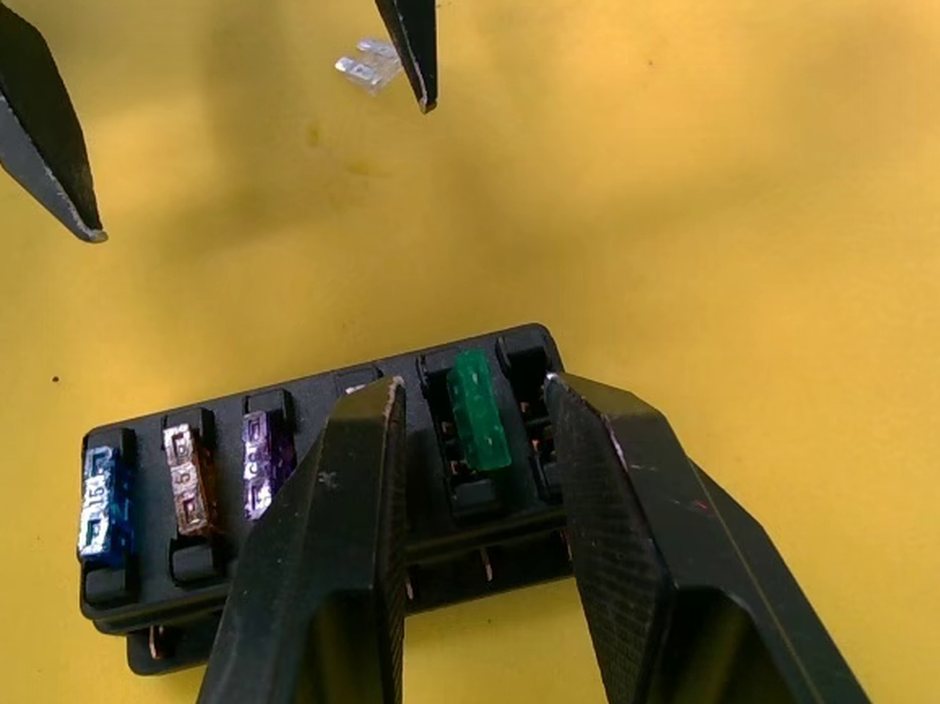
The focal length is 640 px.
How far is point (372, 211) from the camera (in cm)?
17.4
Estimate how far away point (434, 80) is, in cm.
13.1
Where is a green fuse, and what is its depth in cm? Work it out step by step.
Position in the image: (478, 416)
Endpoints: (462, 350), (490, 470)
Apparent span = √((490 − 462)² + (470 − 350)²) = 123 px
Real span ≈ 2.2 cm
Distance = focal length × real span / apparent span = 640 × 2.2 / 123 = 11.4 cm
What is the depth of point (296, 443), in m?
0.118
